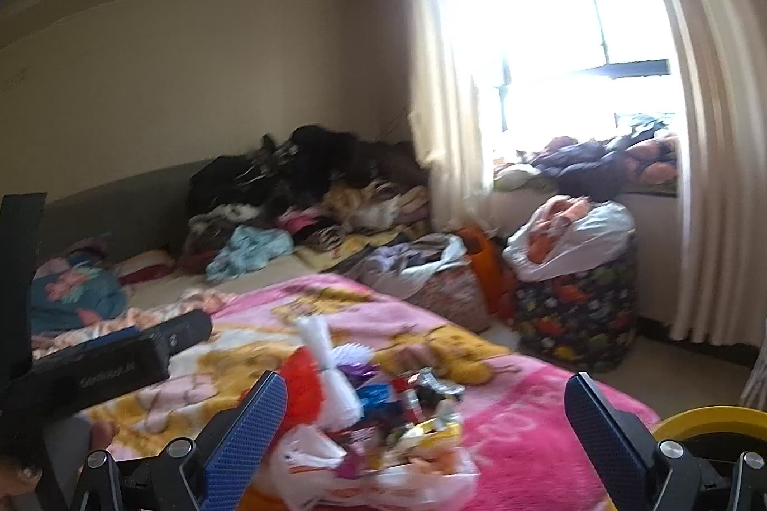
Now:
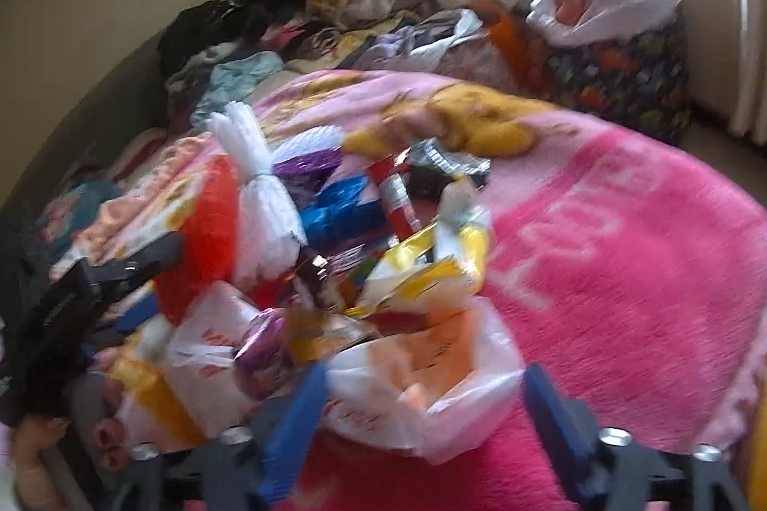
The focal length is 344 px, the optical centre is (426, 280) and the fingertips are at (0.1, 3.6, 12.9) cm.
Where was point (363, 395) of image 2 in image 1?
[402, 483]
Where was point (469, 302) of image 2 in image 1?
[454, 449]
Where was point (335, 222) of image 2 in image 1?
[373, 409]
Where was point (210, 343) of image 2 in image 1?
[305, 454]
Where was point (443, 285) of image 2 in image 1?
[441, 441]
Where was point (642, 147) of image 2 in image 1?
[559, 379]
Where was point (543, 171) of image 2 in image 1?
[495, 394]
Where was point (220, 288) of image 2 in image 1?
[312, 427]
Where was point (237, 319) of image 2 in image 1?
[320, 445]
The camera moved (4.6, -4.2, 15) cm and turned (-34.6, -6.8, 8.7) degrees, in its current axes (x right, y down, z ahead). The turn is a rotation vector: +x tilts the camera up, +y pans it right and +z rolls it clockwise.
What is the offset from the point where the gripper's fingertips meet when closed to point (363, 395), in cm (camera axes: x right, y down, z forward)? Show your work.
In image 1: (402, 483)
Lens distortion: too large to triangulate
Estimated depth ≈ 11.2 cm
Right of the camera ≈ -2.1 cm
Down from the camera ≈ 3.9 cm
Offset = (right, down, depth) - fingertips = (-2.1, 3.9, 11.2) - (0.1, 3.6, 12.9) = (-2.2, 0.3, -1.7) cm
Would the fingertips close on that exact spot? maybe
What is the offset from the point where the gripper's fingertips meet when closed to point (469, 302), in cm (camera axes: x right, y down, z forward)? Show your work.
In image 1: (454, 449)
Lens distortion: too large to triangulate
Estimated depth ≈ 11.4 cm
Right of the camera = (x - centre x) × depth / focal length = (469 - 426) × 11.4 / 344 = 1.4 cm
Down from the camera = (y - centre y) × depth / focal length = (302 - 280) × 11.4 / 344 = 0.7 cm
Offset = (right, down, depth) - fingertips = (1.4, 0.7, 11.4) - (0.1, 3.6, 12.9) = (1.3, -2.9, -1.5) cm
Would the fingertips close on that exact spot? no
